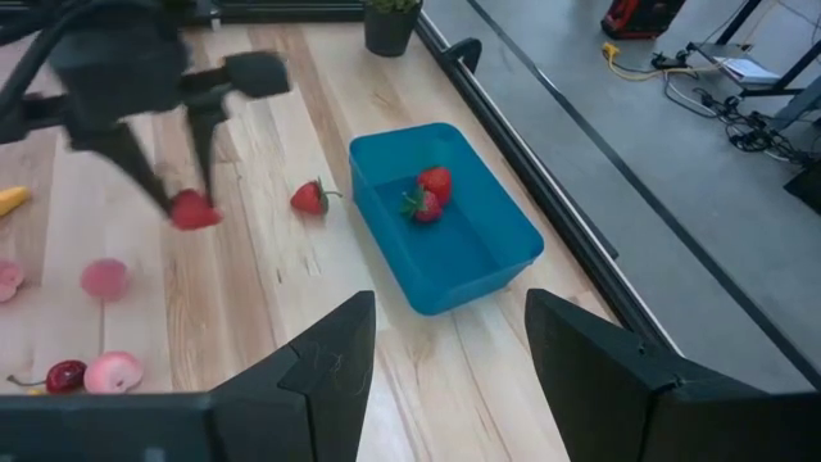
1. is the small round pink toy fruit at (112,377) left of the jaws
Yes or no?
Yes
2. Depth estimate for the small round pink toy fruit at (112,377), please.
0.283m
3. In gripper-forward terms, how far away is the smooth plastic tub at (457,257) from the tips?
0.299m
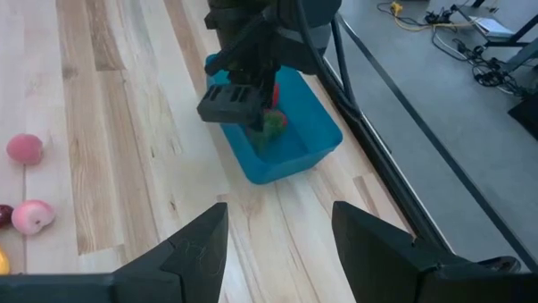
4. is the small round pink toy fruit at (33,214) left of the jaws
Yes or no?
Yes
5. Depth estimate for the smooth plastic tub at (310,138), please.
0.418m
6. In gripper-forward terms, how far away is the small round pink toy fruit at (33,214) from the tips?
0.146m
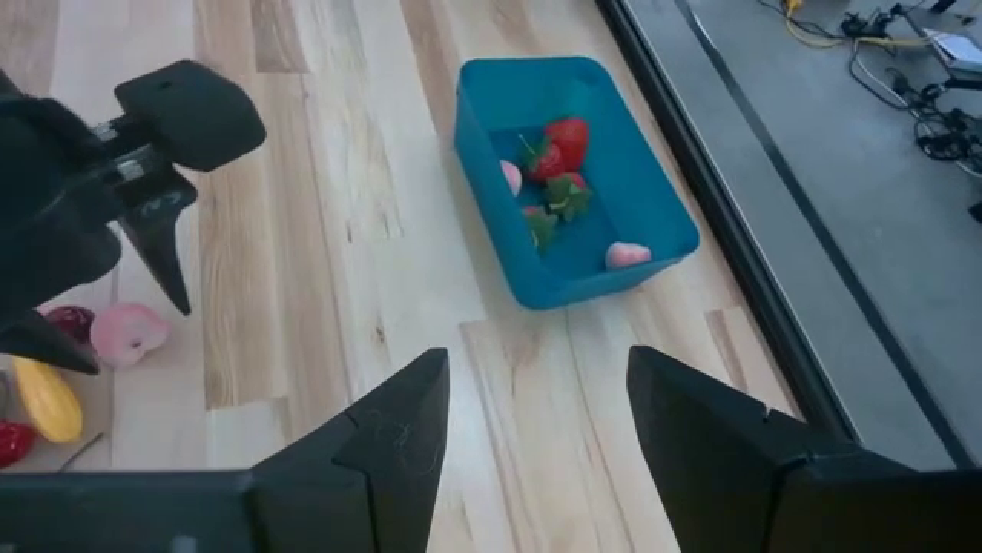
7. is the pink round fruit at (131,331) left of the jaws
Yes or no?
Yes
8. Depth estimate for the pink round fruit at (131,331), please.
0.261m
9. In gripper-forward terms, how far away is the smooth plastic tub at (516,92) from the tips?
0.332m
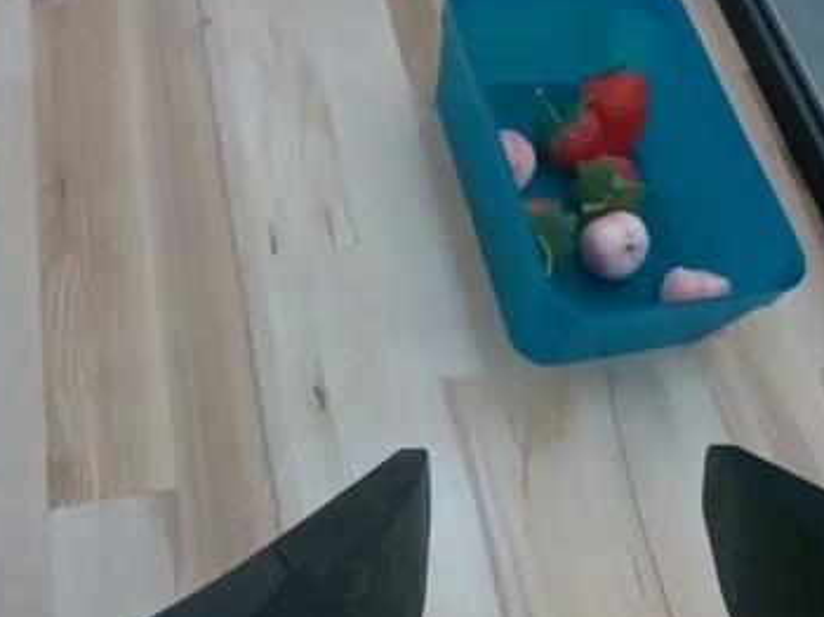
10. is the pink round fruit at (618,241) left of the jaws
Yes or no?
No
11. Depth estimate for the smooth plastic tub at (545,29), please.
0.397m
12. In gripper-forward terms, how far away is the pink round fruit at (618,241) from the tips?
0.259m
